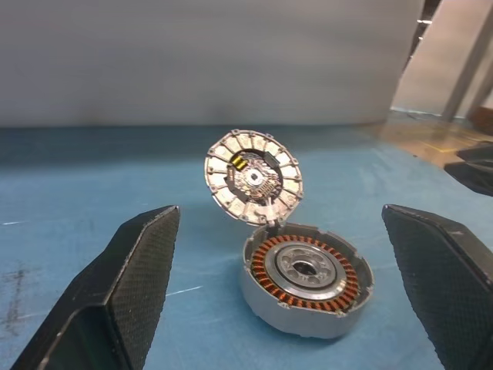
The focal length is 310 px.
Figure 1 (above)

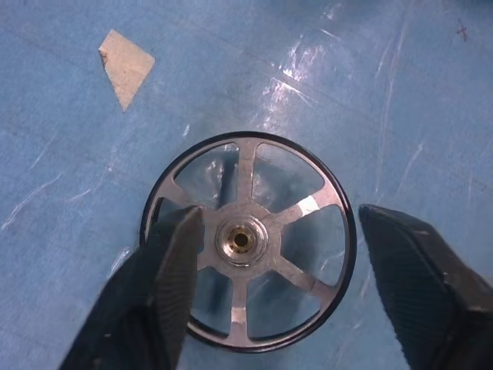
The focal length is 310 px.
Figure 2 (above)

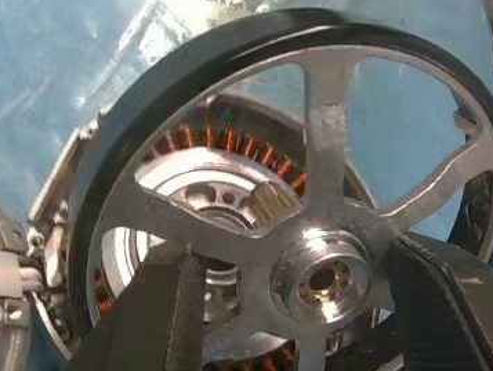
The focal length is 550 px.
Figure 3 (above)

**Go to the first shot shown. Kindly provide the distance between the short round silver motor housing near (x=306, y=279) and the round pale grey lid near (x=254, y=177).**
0.105 metres

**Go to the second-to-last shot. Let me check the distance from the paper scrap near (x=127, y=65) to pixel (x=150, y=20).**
0.025 metres

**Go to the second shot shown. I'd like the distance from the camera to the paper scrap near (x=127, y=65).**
0.138 metres

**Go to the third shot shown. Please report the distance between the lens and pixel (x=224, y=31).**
0.093 metres

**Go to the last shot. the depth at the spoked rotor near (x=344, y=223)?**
0.098 metres

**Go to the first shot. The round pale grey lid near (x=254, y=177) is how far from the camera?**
0.276 metres

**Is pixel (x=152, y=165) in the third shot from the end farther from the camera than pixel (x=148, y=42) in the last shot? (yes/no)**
Yes

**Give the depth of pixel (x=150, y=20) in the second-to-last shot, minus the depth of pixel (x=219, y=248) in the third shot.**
0.044 metres

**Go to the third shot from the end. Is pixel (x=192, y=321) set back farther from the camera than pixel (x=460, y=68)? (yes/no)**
No

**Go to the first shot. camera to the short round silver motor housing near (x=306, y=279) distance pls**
0.209 metres

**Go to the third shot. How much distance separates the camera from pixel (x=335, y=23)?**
0.089 metres

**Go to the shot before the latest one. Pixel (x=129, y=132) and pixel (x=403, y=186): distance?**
0.138 metres

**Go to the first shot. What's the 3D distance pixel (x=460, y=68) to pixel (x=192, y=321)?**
1.086 metres

